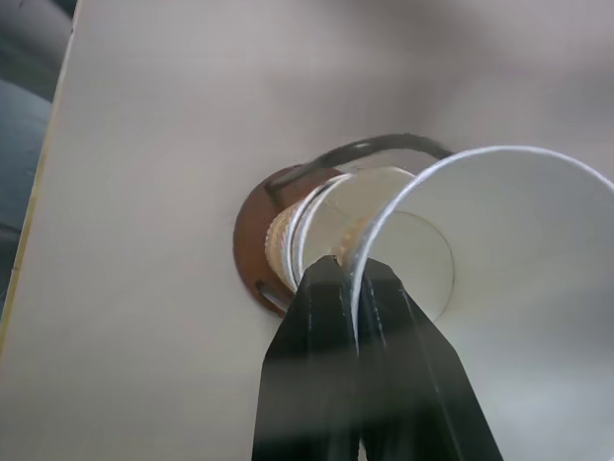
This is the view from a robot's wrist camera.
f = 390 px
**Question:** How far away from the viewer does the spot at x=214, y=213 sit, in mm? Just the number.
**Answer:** 258

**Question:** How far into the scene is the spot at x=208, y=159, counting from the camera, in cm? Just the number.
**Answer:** 25.9

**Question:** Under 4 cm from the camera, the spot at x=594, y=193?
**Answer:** No

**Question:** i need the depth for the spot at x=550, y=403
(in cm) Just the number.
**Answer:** 9.6

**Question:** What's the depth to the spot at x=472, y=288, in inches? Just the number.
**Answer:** 5.5

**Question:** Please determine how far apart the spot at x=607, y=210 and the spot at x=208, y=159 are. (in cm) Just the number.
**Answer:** 22.5

